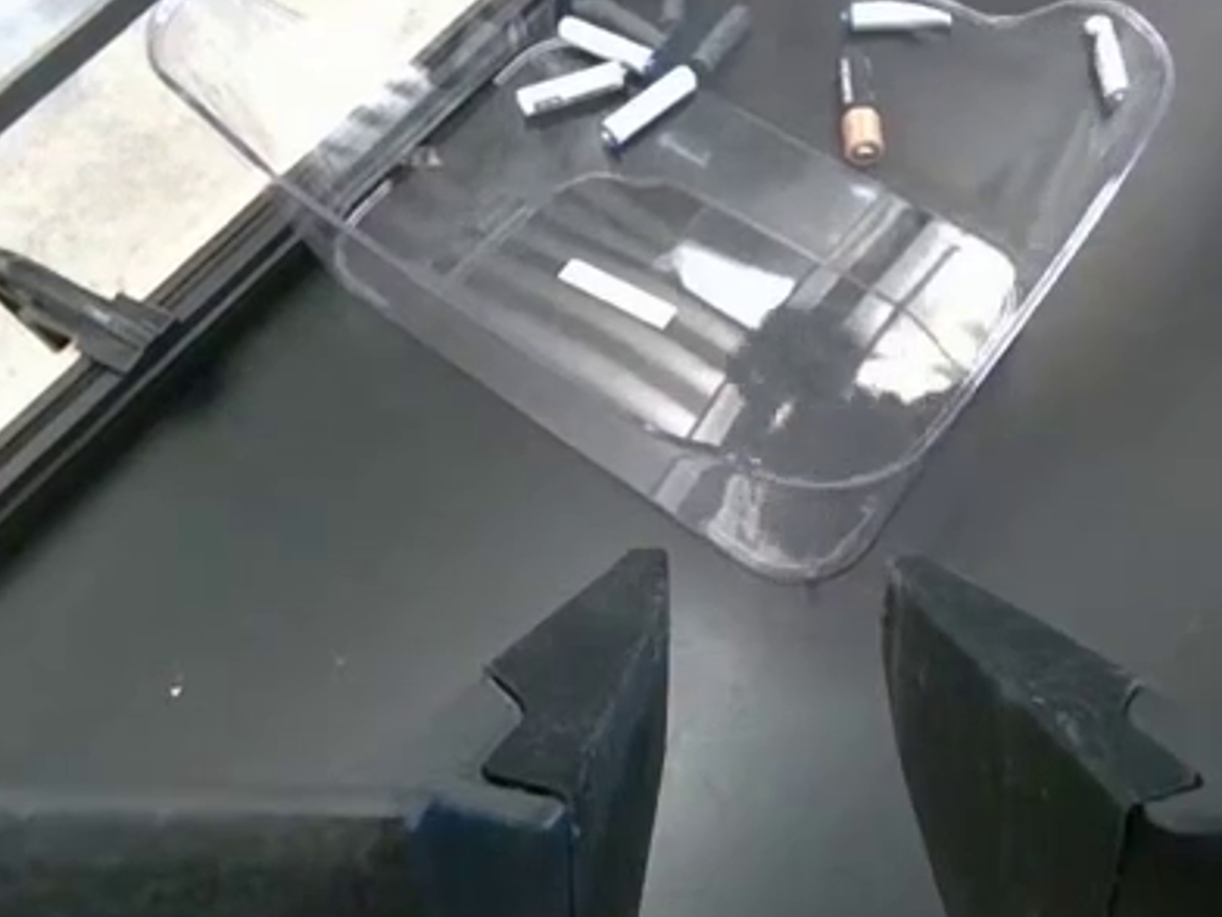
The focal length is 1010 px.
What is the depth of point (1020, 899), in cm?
7.2
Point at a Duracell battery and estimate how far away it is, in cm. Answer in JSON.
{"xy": [852, 73], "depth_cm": 40.1}
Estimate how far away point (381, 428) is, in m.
0.35
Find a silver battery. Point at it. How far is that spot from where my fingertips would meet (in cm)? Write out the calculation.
Where the fingertips would meet: at (778, 606), depth ~ 11.0 cm
Silver battery: at (665, 95), depth ~ 39.6 cm
Forward = object depth - fingertip depth = 39.6 - 11.0 = 28.6 cm
Right of the fingertips ~ -1.8 cm
Down from the fingertips ~ -15.0 cm
Total distance = sqrt(forward**2 + right**2 + down**2) = sqrt(28.6**2 + (-1.8)**2 + (-15.0)**2) = 32.3 cm
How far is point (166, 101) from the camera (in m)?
1.62
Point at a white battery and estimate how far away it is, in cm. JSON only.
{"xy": [590, 35], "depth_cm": 41.3}
